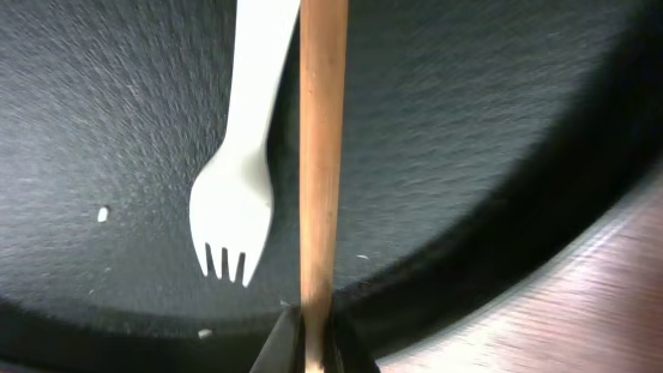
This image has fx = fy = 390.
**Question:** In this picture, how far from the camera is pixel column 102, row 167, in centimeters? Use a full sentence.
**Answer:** The distance between the lens and pixel column 102, row 167 is 13.2 centimeters.

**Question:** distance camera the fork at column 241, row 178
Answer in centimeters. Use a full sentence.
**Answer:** In this image, the depth of the fork at column 241, row 178 is roughly 12.7 centimeters.

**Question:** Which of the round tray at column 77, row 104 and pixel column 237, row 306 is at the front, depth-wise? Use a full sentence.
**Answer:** Depth-wise, of the round tray at column 77, row 104 and pixel column 237, row 306, the nearer is the round tray at column 77, row 104.

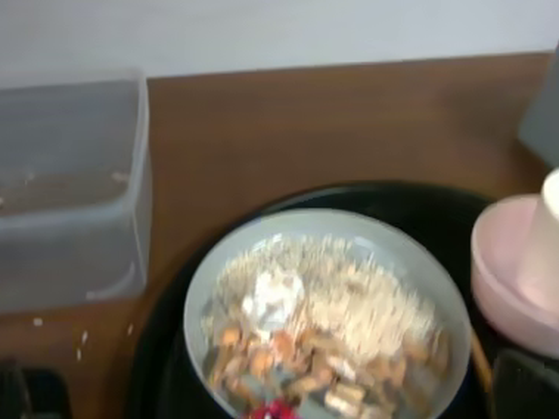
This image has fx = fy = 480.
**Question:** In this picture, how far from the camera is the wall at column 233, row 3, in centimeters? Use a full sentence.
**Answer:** The distance between the lens and the wall at column 233, row 3 is 56.3 centimeters.

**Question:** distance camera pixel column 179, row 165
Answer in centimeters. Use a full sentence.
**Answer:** In this image, the depth of pixel column 179, row 165 is roughly 47.2 centimeters.

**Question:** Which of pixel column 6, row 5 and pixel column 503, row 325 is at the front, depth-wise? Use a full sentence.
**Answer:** Depth-wise, of pixel column 6, row 5 and pixel column 503, row 325, the nearer is pixel column 503, row 325.

